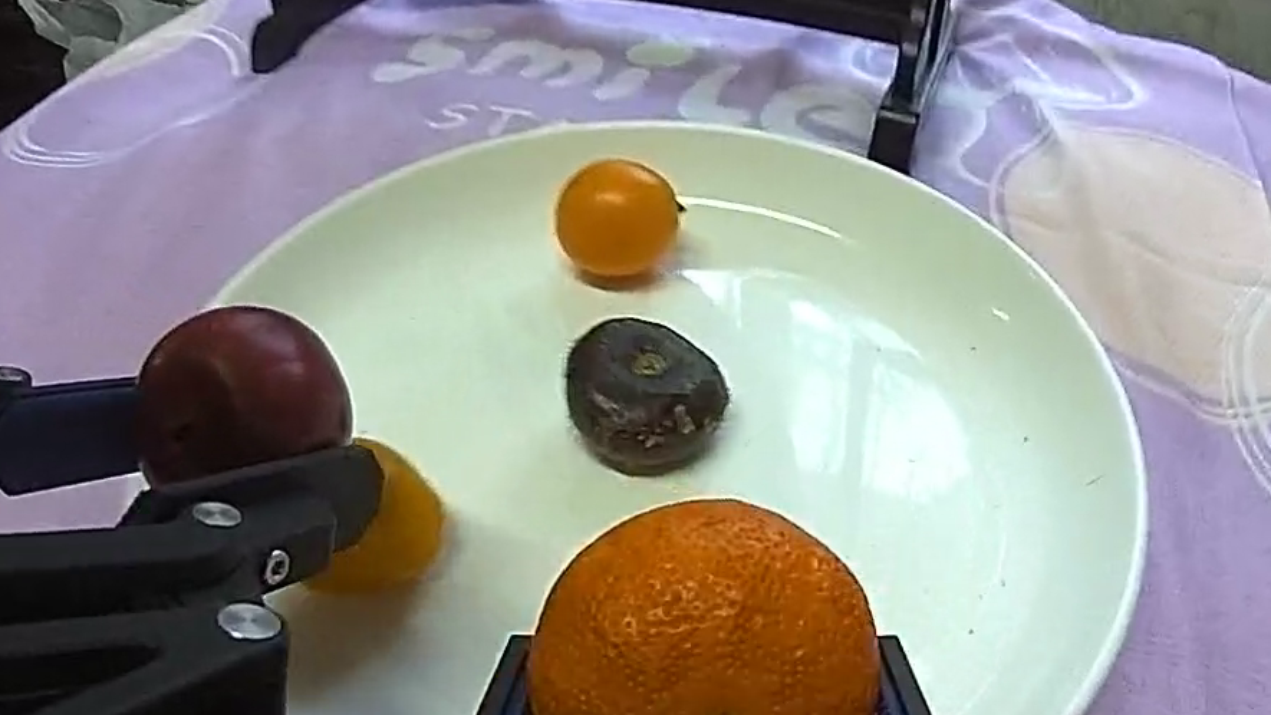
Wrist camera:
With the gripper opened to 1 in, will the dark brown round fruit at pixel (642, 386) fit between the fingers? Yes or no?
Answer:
no
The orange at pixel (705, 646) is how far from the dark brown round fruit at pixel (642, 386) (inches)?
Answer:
5.1
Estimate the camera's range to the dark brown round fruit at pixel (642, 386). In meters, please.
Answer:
0.220
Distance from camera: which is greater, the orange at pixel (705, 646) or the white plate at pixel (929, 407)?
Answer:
white plate
